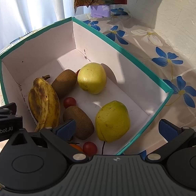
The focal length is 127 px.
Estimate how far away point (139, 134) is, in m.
0.139
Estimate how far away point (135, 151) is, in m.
0.221
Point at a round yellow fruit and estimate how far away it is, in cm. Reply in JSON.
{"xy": [92, 77], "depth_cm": 23.9}
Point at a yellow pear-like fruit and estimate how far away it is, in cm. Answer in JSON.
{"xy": [113, 121], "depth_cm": 19.5}
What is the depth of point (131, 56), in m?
0.204
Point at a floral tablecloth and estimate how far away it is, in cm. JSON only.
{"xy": [169, 60], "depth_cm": 36.4}
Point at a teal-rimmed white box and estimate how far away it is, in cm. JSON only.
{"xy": [132, 60], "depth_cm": 20.6}
